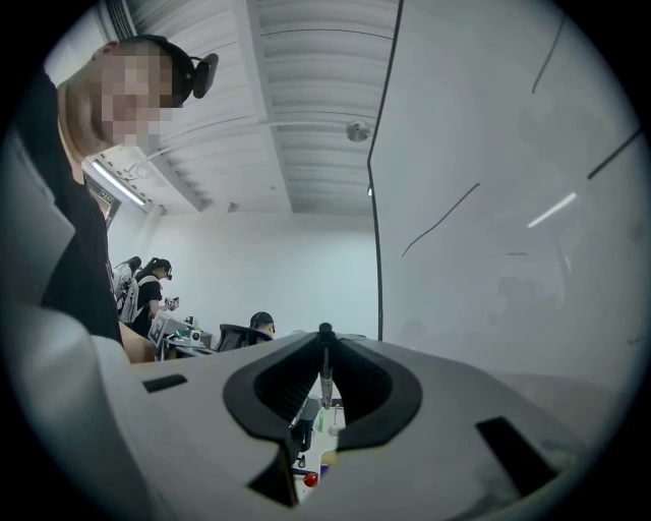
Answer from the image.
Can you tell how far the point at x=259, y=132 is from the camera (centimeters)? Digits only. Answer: 136.8
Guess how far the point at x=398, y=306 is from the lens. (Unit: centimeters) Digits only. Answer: 23.5
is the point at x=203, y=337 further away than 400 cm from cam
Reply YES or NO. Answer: NO
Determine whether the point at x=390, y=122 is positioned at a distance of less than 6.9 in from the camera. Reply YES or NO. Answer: NO
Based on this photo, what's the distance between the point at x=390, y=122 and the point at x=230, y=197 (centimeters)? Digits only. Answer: 310.8
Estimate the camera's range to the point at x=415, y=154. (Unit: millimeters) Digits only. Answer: 184
